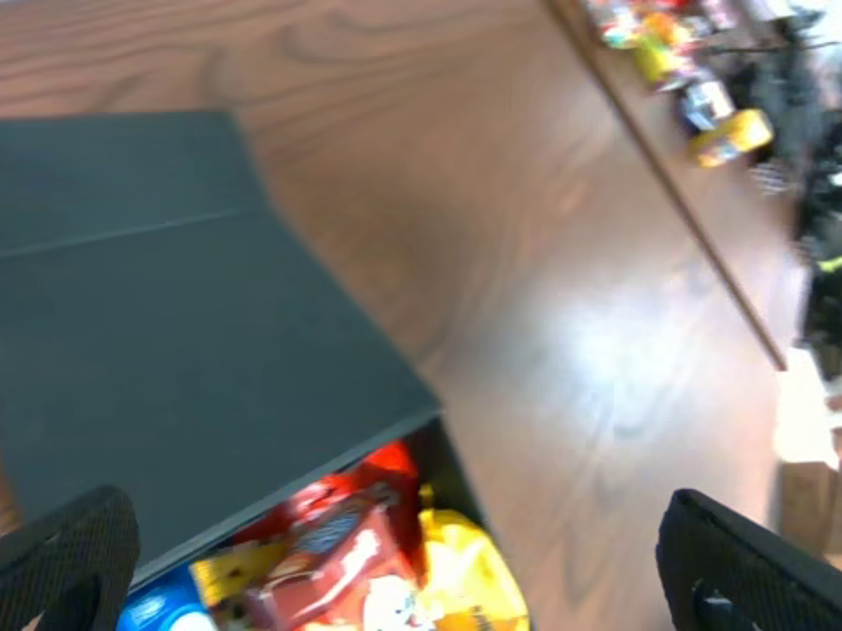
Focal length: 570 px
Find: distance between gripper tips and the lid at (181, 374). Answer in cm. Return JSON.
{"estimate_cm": 20.2}
